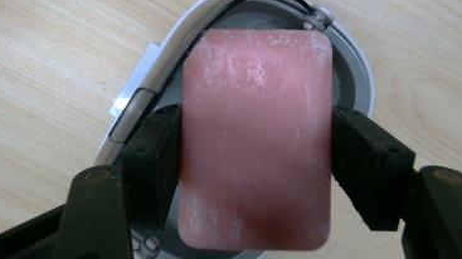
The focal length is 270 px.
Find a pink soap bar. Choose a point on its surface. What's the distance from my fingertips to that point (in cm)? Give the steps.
Where the fingertips would meet: at (252, 123), depth ≈ 11.2 cm
Pink soap bar: at (256, 110), depth ≈ 7.9 cm
Ahead = object depth - fingertip depth = 7.9 - 11.2 = -3.3 cm
Right of the fingertips ≈ -0.2 cm
Down from the fingertips ≈ -0.6 cm
Straight-line distance = √(ahead² + right² + down²) = √((-3.3)² + (-0.2)² + (-0.6)²) = 3.4 cm
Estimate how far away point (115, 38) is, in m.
0.149
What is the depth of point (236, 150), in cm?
7.9
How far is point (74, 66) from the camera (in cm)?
15.2
